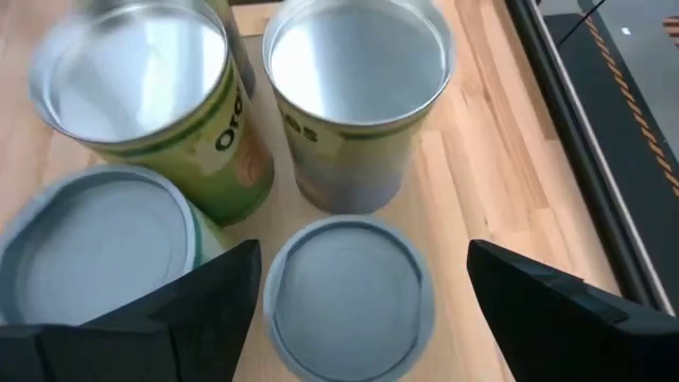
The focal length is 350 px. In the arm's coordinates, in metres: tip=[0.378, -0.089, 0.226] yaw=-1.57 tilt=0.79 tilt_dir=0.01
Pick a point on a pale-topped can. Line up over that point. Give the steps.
Pale-topped can: pixel (345, 289)
Going straight down, the gripper lands at: (366, 267)
Gap right in the image ~ -0.007 m
Gap up in the image ~ -0.008 m
Image right, in the arm's axes = (cos(yaw), sin(yaw)) = (cos(-1.57), sin(-1.57)) = (0.001, -1.000)
Image up, in the arm's axes = (-sin(yaw), cos(yaw)) = (1.000, 0.001)
Move = gap right * image right + gap up * image up = -0.007 * (0.001, -1.000) + (-0.008) * (1.000, 0.001) = (-0.008, 0.007) m
New position = tip + move = (0.378, -0.089) + (-0.008, 0.007) = (0.370, -0.082) m
Length of the move = sqrt((-0.008)**2 + 0.007**2) = 0.011 m
Lined up already (within 0.02 m)? 0.011 < 0.02, so yes
